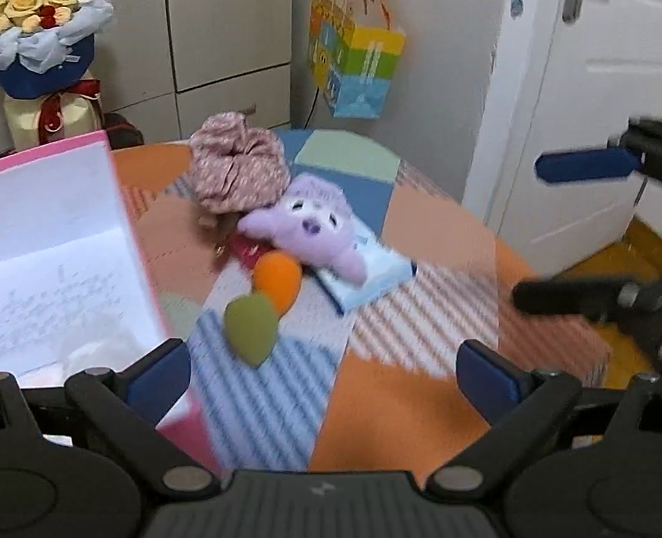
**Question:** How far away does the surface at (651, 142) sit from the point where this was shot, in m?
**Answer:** The surface at (651, 142) sits about 0.190 metres away.

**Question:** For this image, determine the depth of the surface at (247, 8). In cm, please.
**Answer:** 100.3 centimetres or so.

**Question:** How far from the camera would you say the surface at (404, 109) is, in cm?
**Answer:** The camera is 89.7 centimetres from the surface at (404, 109).

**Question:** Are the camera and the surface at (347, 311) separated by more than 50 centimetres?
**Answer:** No.

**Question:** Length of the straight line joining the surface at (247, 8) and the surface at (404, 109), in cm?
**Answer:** 49.0 centimetres or so.

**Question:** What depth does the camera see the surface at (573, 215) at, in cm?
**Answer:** The camera is 115.2 centimetres from the surface at (573, 215).

